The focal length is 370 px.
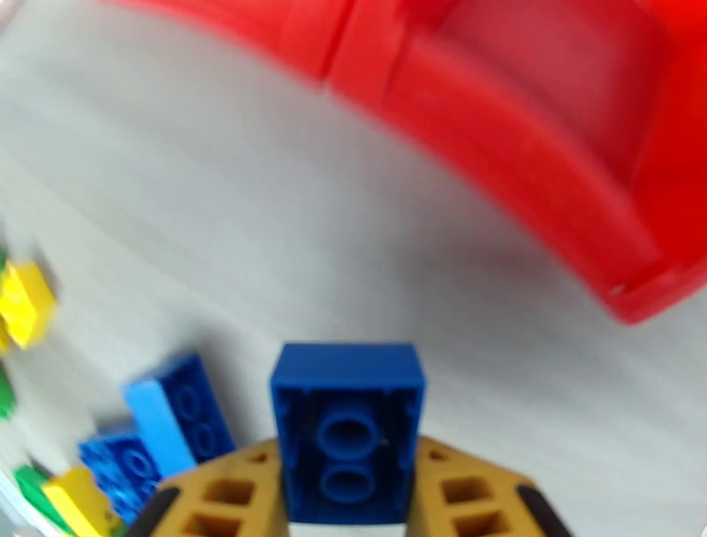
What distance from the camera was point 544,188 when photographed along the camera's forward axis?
0.082 m

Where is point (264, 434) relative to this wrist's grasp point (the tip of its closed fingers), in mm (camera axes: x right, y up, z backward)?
(-37, -17, -46)

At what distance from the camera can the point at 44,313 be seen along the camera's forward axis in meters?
0.133

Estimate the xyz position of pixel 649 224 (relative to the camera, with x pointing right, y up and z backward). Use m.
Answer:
(0.103, 0.016, -0.092)

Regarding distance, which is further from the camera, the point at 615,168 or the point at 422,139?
the point at 615,168

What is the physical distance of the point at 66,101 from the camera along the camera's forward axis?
12.8 cm

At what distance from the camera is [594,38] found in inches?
4.13

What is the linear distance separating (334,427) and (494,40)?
0.457ft

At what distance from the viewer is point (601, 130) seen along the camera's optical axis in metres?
0.111

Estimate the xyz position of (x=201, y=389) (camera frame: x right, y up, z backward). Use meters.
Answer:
(-0.058, -0.046, -0.130)

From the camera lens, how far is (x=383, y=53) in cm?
7.5

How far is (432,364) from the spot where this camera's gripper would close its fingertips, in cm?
4.9

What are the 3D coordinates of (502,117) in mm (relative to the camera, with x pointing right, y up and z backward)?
(35, 35, -74)

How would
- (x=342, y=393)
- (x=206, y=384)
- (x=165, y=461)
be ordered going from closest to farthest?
(x=342, y=393) < (x=165, y=461) < (x=206, y=384)

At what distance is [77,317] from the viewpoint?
0.140 metres

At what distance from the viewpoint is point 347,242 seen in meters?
0.125

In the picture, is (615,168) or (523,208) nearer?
(523,208)

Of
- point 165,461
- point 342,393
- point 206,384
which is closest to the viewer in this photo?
point 342,393

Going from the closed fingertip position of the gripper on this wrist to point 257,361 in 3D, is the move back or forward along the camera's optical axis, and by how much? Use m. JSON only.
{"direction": "forward", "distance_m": 0.043}

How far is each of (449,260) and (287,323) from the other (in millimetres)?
61

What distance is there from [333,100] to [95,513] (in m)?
0.244

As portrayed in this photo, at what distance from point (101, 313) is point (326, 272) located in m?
0.107

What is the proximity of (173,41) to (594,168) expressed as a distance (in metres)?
0.163

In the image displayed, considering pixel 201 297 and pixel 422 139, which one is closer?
pixel 422 139

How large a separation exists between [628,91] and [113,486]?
0.303 metres

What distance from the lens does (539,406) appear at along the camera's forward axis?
12.6 centimetres

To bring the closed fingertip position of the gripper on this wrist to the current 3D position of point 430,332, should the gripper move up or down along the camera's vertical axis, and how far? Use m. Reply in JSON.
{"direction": "up", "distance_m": 0.028}
